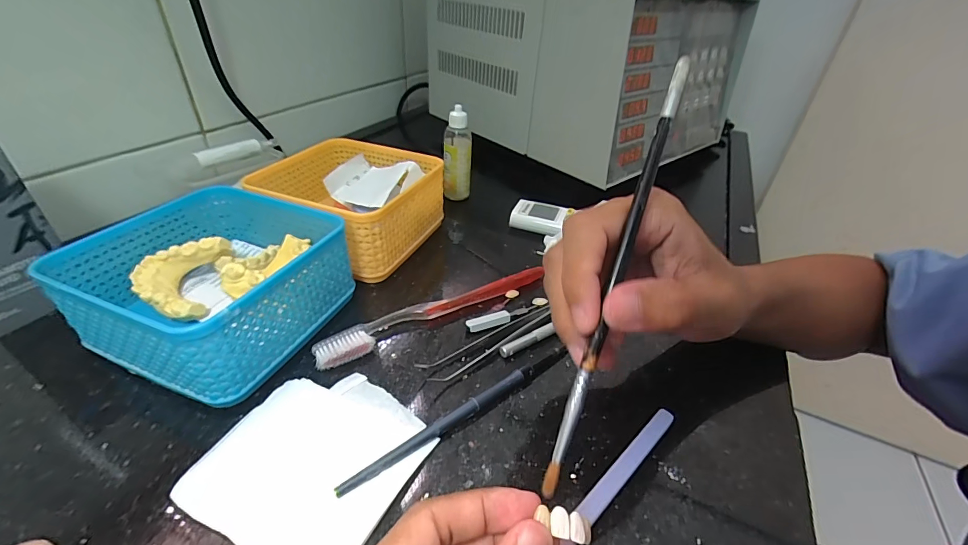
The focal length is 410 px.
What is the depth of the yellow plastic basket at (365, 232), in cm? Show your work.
Opposite edges: (239, 185), (442, 185)
Physical size parallel to the image plane ≈ 18.4 cm
Size in pixels = 442 − 239 = 203 px
Distance = focal length × physical size / size in pixels = 410 × 18.4 / 203 = 37.2 cm
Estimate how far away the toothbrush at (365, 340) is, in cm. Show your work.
Opposite edges: (315, 362), (541, 266)
Physical size parallel to the image plane ≈ 18.1 cm
Size in pixels = √((541 − 315)² + (362 − 266)²) = 246 px
Distance = focal length × physical size / size in pixels = 410 × 18.1 / 246 = 30.2 cm
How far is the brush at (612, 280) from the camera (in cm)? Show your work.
Opposite edges: (687, 55), (544, 498)
Physical size parallel to the image plane ≈ 19.2 cm
Size in pixels = √((687 − 544)² + (498 − 55)²) = 466 px
Distance = focal length × physical size / size in pixels = 410 × 19.2 / 466 = 16.9 cm
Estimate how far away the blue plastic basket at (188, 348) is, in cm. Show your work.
Opposite edges: (28, 275), (351, 275)
Physical size parallel to the image plane ≈ 21.8 cm
Size in pixels = 351 − 28 = 323 px
Distance = focal length × physical size / size in pixels = 410 × 21.8 / 323 = 27.7 cm
